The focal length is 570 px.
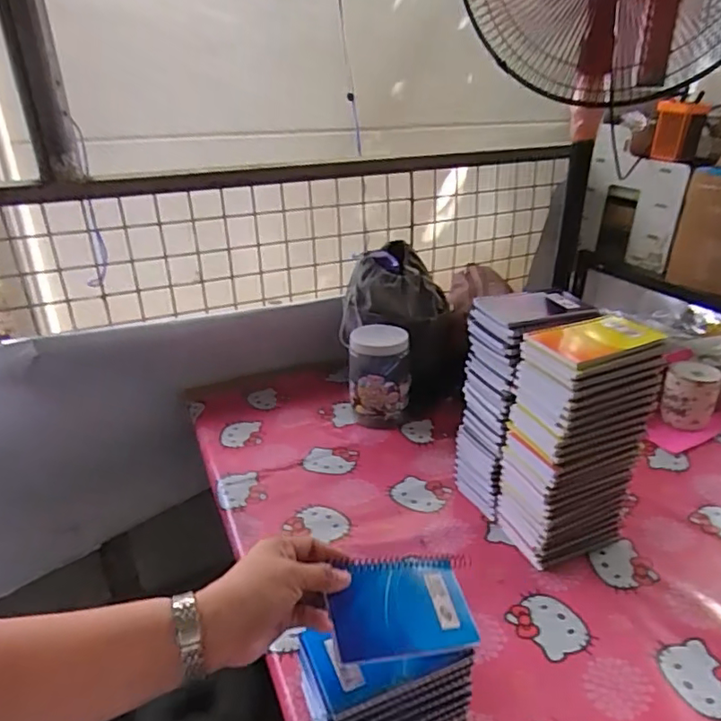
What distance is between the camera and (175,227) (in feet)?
3.24

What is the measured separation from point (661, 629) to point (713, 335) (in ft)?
3.34

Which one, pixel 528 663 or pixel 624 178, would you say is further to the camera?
pixel 624 178

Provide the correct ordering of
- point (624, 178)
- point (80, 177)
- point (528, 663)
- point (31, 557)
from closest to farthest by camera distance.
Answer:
1. point (528, 663)
2. point (80, 177)
3. point (31, 557)
4. point (624, 178)

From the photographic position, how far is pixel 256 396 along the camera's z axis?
41.73 inches

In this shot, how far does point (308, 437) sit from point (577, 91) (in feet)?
2.17

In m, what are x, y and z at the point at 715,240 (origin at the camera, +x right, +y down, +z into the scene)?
(0.651, -0.220, 1.029)

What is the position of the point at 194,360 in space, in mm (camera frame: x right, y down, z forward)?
(-304, 1, 1056)

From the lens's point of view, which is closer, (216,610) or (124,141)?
(216,610)

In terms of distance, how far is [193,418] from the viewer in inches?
39.93

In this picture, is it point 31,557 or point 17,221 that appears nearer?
point 17,221

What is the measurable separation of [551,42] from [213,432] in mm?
778

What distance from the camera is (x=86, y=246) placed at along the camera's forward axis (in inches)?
36.92

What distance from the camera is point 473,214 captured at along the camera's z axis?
1.27 meters

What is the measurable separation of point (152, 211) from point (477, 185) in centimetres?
68.8

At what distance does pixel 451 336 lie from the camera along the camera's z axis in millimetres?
973

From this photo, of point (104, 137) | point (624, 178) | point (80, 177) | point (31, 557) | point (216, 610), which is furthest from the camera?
point (104, 137)

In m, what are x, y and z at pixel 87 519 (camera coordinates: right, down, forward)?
(-0.503, 0.294, 1.063)

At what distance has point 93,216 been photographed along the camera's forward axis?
0.92 metres

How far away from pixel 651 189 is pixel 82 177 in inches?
40.99

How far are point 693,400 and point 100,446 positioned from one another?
1.03m

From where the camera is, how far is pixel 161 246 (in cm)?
98.8

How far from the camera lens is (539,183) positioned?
1.29 m
